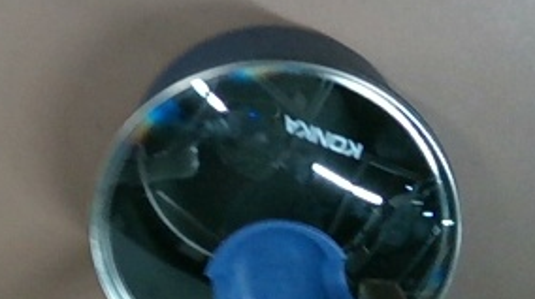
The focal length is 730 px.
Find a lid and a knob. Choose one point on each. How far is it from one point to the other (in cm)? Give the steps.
Lid: at (338, 162), depth: about 36.4 cm
Knob: at (281, 284), depth: about 30.0 cm
Offset in the image plane: about 5.4 cm
Depth offset = 36.4 - 30.0 = 6.4 cm
Straight-line distance = sqrt(offset in the image plane^2 + depth offset^2) = sqrt(5.4^2 + 6.4^2) = 8.4 cm
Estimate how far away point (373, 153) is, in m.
0.355
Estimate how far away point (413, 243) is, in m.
0.358
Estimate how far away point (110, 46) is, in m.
0.409
